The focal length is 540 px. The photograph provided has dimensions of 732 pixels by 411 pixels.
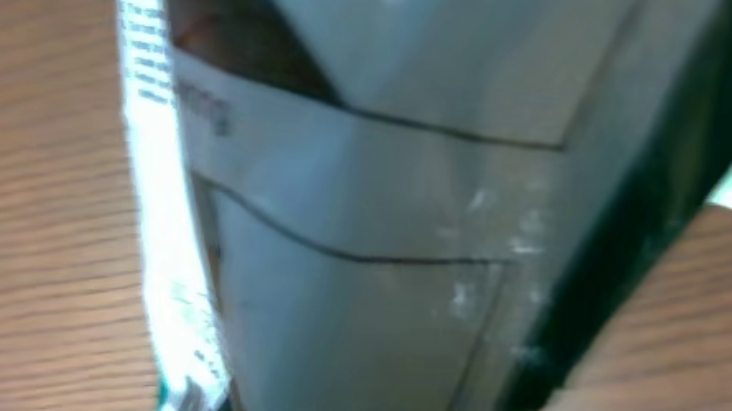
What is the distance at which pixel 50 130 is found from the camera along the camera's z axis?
0.134m

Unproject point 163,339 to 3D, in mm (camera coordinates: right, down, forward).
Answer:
(-61, 40, 162)

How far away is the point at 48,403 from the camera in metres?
0.179

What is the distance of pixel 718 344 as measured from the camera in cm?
15.0

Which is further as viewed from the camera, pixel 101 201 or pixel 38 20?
pixel 101 201

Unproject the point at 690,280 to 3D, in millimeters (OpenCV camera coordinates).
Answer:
(84, 19, 142)

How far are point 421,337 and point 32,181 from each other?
12.4 cm

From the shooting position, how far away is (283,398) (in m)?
0.065

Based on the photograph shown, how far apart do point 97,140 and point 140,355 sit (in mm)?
71

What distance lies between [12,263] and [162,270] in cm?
4.7

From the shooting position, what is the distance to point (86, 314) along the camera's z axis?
0.528 feet

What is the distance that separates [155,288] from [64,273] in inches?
1.09

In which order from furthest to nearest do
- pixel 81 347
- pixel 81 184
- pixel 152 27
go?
pixel 81 347 → pixel 81 184 → pixel 152 27

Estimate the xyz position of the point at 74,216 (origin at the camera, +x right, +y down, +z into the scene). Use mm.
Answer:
(-81, 3, 145)

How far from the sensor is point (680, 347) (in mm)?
152

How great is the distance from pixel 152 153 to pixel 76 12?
0.038m

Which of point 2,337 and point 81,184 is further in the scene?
point 2,337

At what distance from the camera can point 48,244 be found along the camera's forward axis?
150 mm

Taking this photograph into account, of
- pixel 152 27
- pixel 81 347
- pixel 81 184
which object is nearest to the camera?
pixel 152 27

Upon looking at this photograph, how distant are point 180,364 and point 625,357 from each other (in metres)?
0.130

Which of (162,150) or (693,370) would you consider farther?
(693,370)

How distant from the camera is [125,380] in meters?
0.172

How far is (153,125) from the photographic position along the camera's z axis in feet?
0.426
